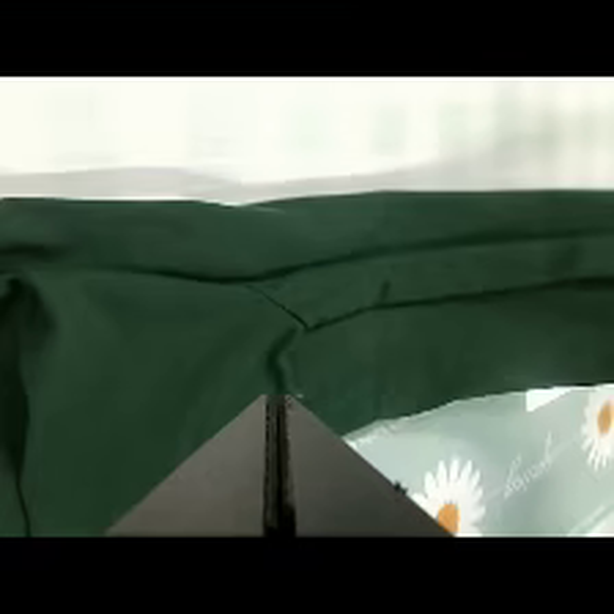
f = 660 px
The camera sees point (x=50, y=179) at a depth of 304 millimeters.
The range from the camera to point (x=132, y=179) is 329 millimeters.
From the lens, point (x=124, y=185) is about 327 millimeters away.
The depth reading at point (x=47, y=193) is 303 millimeters.
